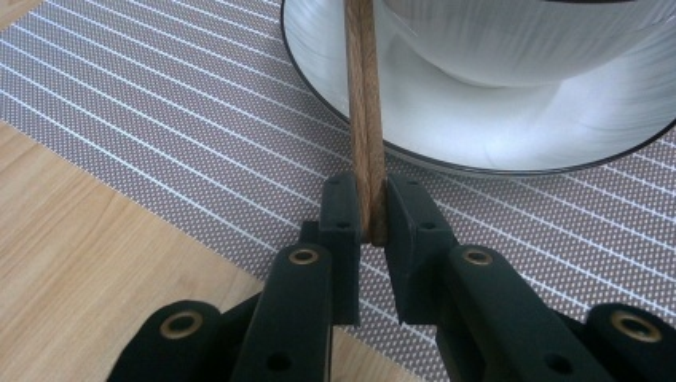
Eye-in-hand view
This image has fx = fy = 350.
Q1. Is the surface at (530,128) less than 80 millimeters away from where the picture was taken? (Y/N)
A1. N

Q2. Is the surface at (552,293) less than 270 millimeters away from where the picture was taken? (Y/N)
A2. Y

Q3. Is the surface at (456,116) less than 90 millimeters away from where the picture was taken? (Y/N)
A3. N

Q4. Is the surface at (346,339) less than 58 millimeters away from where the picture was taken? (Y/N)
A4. N

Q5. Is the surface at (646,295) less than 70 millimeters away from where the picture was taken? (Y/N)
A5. N

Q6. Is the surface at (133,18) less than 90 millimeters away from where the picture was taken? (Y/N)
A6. N

